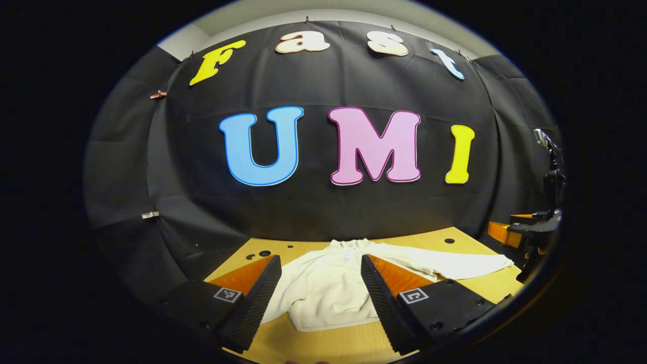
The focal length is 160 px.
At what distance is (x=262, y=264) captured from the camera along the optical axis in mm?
124

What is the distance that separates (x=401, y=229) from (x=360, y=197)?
0.27 meters

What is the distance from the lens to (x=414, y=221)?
2.042ft

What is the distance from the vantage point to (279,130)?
20.91 inches

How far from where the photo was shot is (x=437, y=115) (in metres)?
0.48

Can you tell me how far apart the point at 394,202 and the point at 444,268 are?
1.196ft

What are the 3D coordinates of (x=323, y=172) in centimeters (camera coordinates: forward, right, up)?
(57.7, 0.4, 5.6)

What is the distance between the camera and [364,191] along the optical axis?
1.948ft

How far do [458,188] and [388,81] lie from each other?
0.61 metres

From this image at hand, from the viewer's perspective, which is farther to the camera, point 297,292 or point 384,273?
point 297,292

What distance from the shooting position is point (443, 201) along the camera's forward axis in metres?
0.59

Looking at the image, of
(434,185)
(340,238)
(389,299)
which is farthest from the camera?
(340,238)

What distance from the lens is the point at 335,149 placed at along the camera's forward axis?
0.55 metres

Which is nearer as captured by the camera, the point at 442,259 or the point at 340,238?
the point at 442,259

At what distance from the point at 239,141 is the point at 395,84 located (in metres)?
0.66

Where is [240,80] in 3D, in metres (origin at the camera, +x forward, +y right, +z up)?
(0.487, -0.356, 0.522)

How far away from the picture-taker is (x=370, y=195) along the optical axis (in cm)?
59.8

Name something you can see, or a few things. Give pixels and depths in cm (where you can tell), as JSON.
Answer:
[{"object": "light wooden table", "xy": [323, 344]}, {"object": "black cloth wall", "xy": [323, 201], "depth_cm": 61.8}, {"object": "cream long-sleeved garment", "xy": [329, 288], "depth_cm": 40.0}, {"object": "sleeve", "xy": [455, 263]}]
